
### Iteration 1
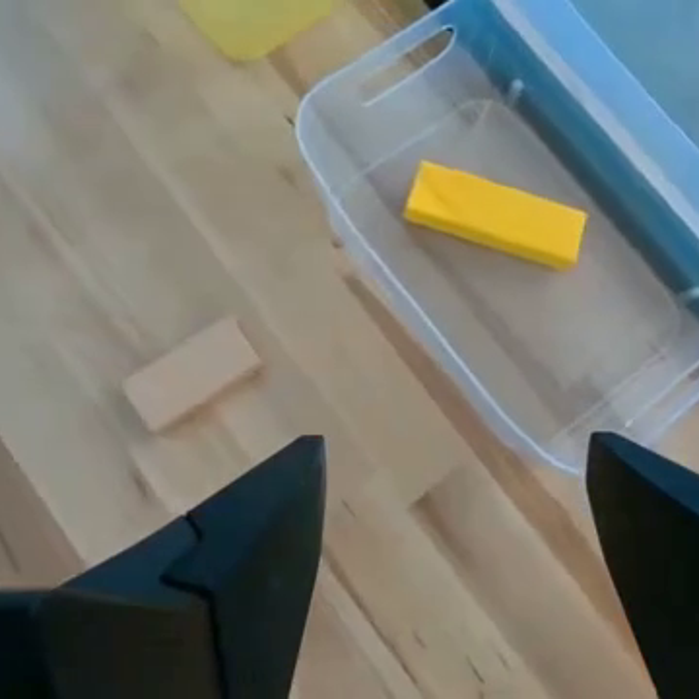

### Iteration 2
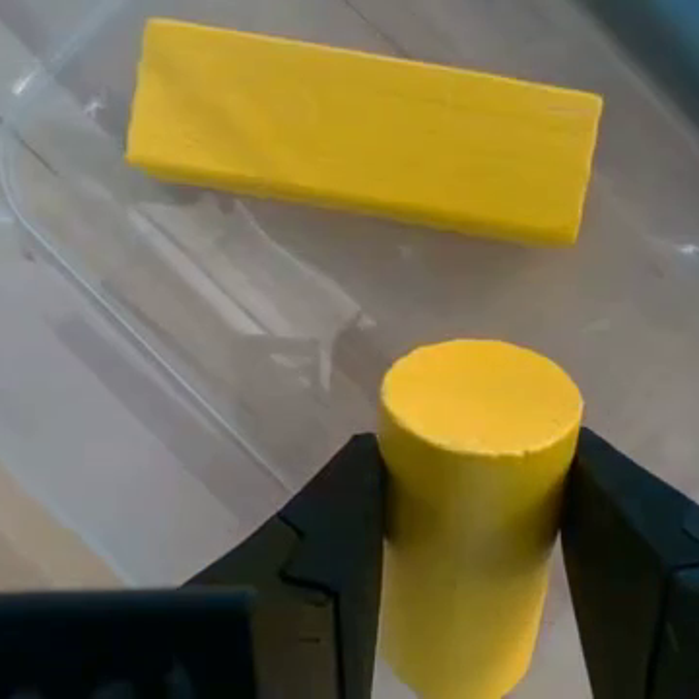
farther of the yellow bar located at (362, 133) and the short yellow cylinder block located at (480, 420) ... The yellow bar
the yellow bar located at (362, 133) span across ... 1.2 inches
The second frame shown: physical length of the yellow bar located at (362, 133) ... 3.5 inches
